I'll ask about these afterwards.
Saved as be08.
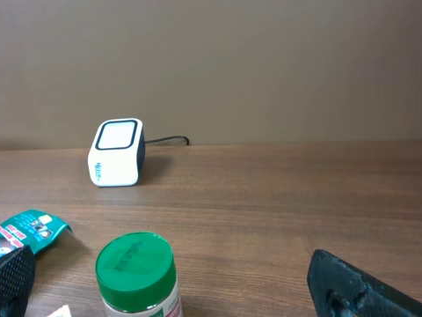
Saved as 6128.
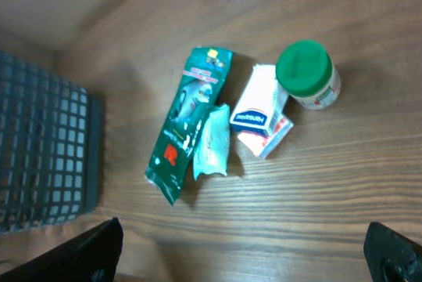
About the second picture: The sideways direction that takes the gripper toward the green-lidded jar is right.
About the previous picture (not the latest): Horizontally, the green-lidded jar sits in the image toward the left.
